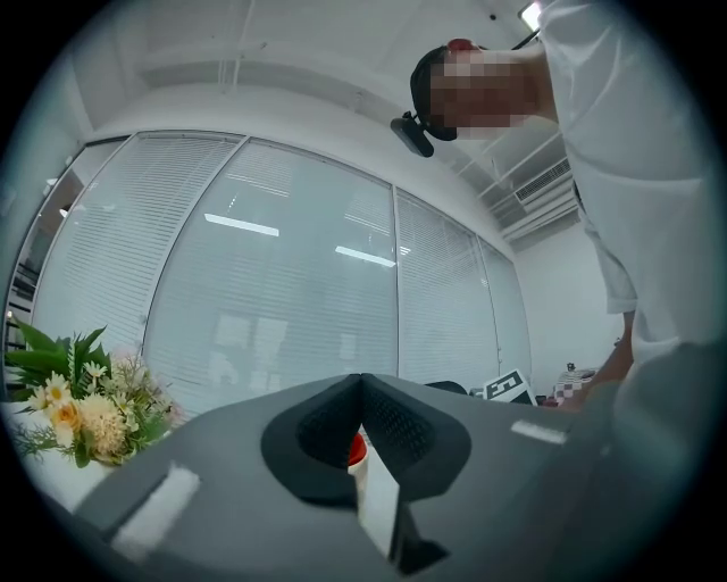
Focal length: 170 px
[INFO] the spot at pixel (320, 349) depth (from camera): 661 mm.
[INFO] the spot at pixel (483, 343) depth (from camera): 1127 mm.
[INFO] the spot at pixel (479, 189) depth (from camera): 2098 mm.
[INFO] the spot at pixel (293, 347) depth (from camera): 618 mm.
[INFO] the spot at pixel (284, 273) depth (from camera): 683 mm.
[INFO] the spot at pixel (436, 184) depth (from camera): 1582 mm.
